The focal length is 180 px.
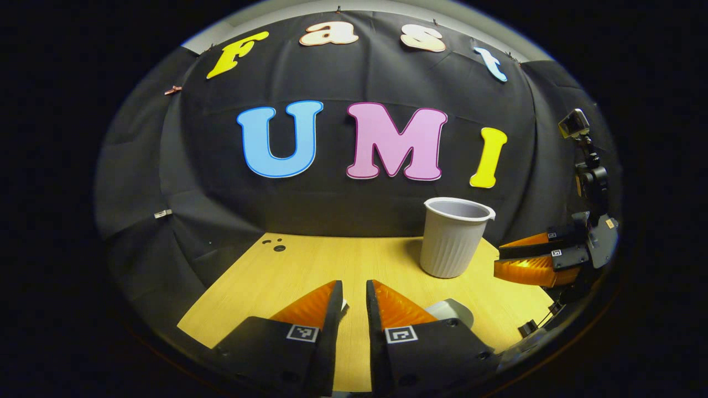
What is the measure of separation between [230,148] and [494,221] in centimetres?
92.9

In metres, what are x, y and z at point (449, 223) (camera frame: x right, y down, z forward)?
(0.187, 0.045, 0.302)

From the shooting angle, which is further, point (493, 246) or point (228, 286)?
point (493, 246)

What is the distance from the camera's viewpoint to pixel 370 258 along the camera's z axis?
443 mm

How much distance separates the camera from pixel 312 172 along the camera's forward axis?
456mm

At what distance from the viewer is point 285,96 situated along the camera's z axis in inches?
14.36

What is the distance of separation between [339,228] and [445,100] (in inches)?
20.80

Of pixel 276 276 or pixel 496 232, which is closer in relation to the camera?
pixel 276 276

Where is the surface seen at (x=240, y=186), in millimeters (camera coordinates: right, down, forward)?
(-351, -59, 471)

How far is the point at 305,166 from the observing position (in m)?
0.443

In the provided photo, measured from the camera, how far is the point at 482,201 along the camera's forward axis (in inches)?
18.63

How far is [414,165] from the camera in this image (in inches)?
17.07

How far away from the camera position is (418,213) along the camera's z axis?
499 mm

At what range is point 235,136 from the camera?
0.407 metres

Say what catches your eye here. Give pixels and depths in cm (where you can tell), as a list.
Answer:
- white ribbed garbage bin (453, 237): 30.5 cm
- dustpan (451, 312)

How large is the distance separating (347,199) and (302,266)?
0.774 ft

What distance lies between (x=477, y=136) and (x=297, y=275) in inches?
25.44
